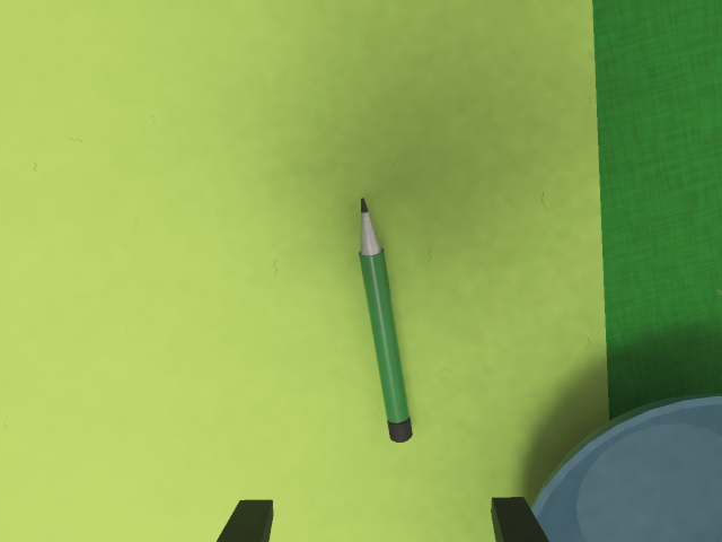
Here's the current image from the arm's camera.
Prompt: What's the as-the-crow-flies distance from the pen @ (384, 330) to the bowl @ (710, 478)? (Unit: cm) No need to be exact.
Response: 14 cm

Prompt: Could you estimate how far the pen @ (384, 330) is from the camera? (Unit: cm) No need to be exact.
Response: 26 cm

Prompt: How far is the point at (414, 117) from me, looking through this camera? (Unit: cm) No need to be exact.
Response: 24 cm

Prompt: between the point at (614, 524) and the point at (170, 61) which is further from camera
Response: The point at (614, 524)

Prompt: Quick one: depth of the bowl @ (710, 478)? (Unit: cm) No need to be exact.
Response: 29 cm

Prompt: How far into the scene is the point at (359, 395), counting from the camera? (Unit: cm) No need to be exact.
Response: 28 cm

